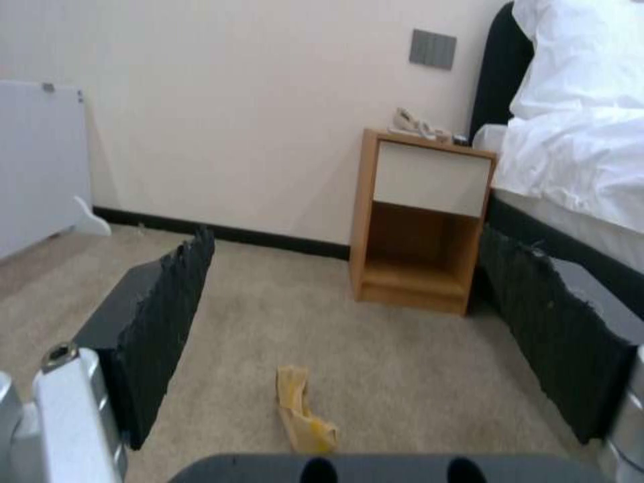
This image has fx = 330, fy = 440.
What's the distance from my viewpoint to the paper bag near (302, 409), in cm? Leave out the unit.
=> 64.6
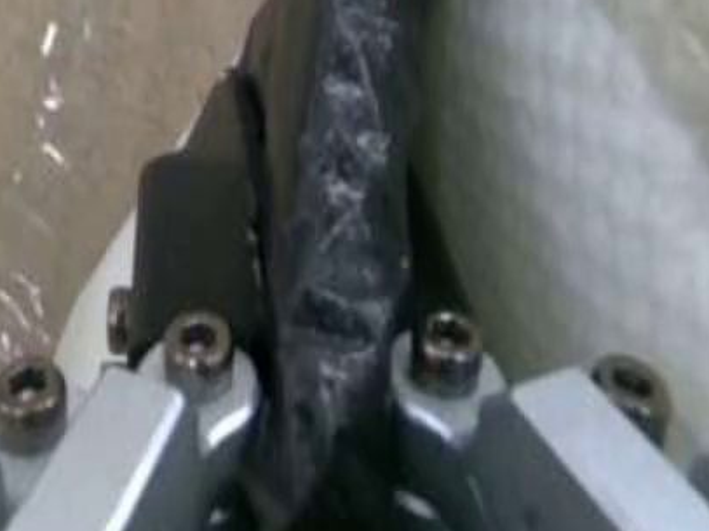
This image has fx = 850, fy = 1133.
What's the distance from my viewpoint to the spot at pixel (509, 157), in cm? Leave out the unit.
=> 12.4
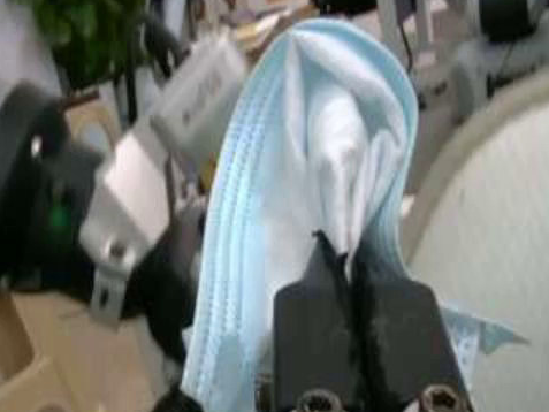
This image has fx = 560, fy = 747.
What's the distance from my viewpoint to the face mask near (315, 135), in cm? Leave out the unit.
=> 13.3
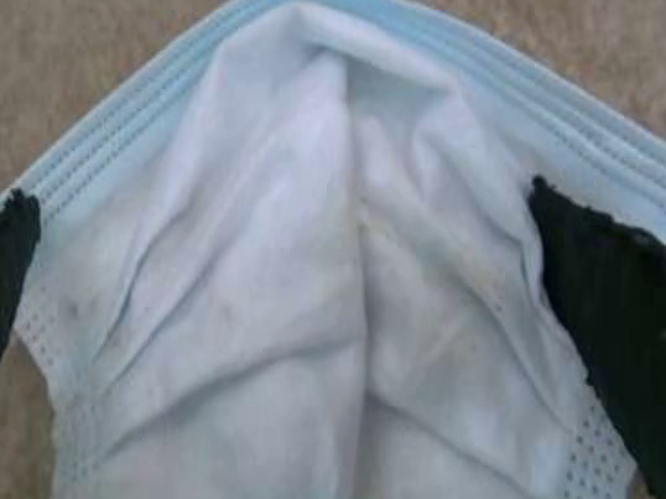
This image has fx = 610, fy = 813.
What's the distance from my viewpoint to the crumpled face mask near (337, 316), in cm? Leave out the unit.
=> 12.0
